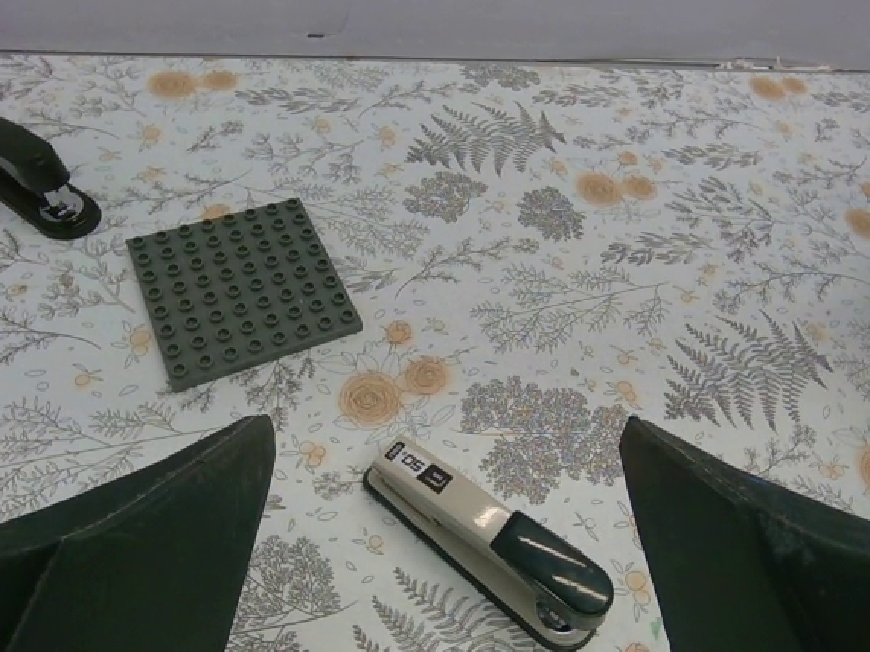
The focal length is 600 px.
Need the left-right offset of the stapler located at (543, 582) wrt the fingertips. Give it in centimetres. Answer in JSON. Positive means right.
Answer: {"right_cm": 4.4}
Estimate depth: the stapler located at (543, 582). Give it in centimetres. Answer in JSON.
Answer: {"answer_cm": 29.0}
